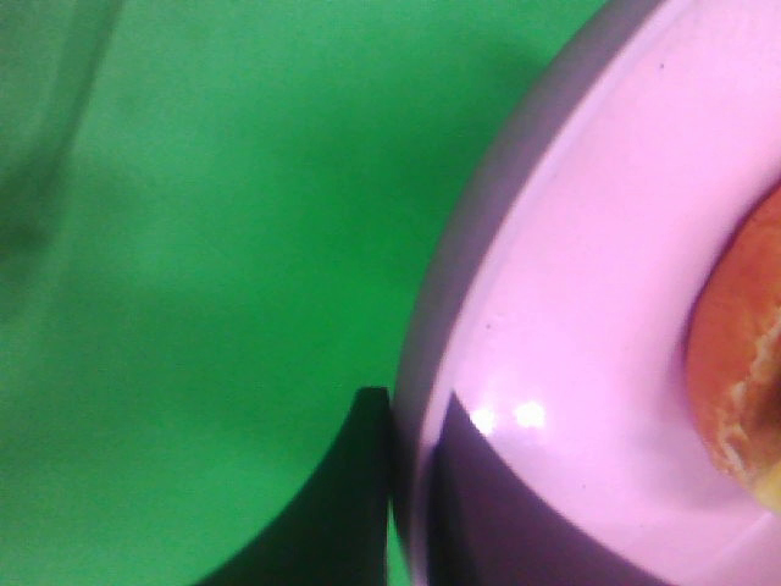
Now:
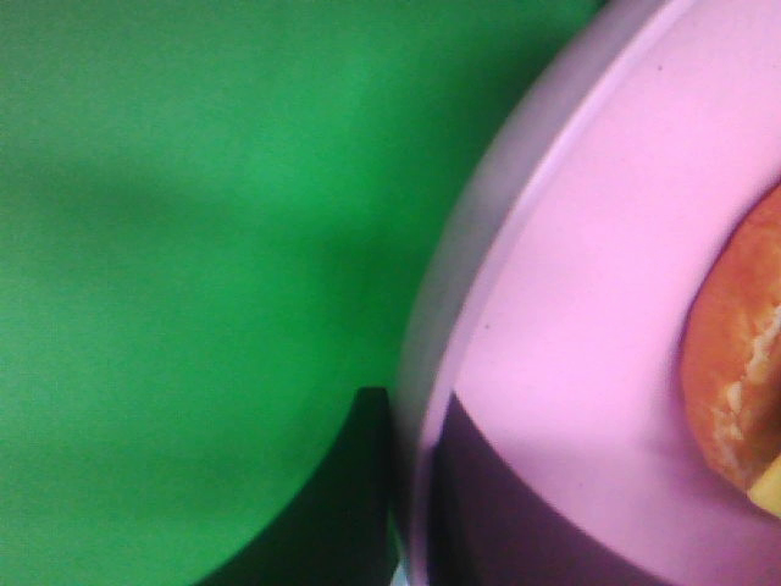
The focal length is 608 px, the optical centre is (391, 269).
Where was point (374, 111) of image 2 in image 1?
out of view
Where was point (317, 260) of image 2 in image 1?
hidden
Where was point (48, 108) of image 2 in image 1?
out of view
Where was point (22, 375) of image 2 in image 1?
hidden
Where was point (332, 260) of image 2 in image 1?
hidden
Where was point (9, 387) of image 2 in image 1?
hidden
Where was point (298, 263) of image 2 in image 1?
hidden
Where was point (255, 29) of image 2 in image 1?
out of view
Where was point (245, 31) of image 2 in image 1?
out of view
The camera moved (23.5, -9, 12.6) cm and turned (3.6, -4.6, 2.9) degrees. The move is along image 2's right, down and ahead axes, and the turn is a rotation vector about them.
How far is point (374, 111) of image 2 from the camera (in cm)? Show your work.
Same point in image 1: out of view, so can't triangulate
Estimated depth ≈ 18.1 cm
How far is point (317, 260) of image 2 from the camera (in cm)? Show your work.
Same point in image 1: hidden, so can't triangulate
Estimated depth ≈ 19.3 cm
